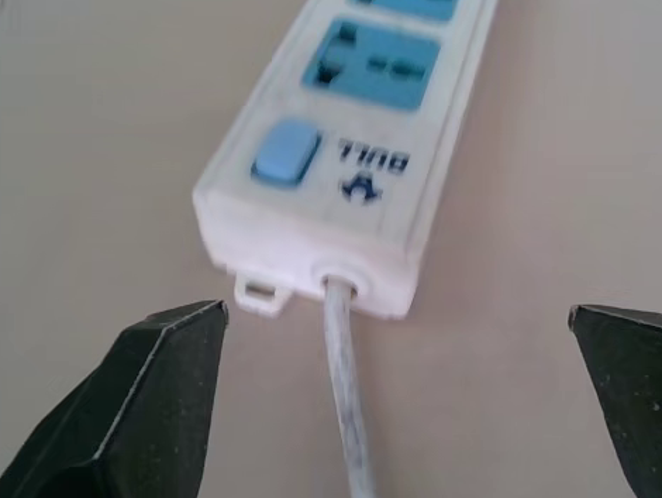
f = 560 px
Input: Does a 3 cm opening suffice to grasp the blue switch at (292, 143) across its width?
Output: yes
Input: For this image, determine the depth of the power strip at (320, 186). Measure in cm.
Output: 14.0 cm
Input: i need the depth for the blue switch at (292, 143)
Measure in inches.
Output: 5.6 in
